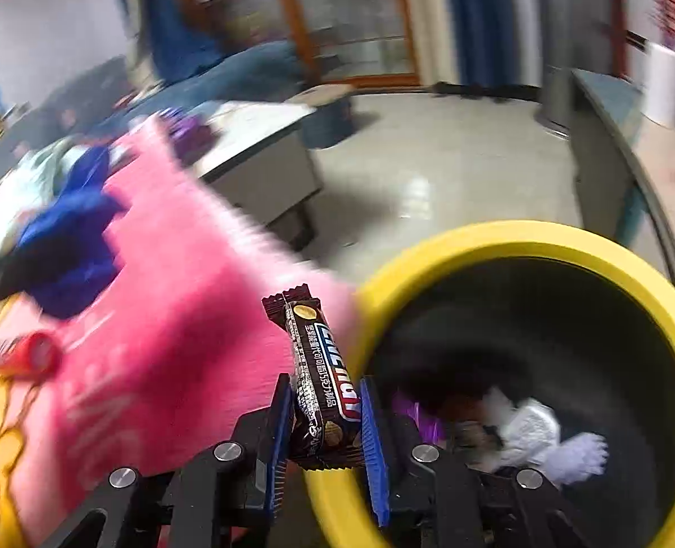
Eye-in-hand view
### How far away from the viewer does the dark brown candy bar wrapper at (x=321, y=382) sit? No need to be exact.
Looking through the camera, the dark brown candy bar wrapper at (x=321, y=382) is about 11 cm away.

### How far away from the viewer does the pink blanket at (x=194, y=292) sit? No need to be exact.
Looking through the camera, the pink blanket at (x=194, y=292) is about 19 cm away.

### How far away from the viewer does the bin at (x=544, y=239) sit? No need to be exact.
Looking through the camera, the bin at (x=544, y=239) is about 22 cm away.

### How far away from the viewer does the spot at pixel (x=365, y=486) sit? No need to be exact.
Looking through the camera, the spot at pixel (x=365, y=486) is about 15 cm away.

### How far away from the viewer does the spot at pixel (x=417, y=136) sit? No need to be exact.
Looking through the camera, the spot at pixel (x=417, y=136) is about 146 cm away.

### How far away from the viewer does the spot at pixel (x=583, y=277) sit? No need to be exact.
Looking through the camera, the spot at pixel (x=583, y=277) is about 21 cm away.

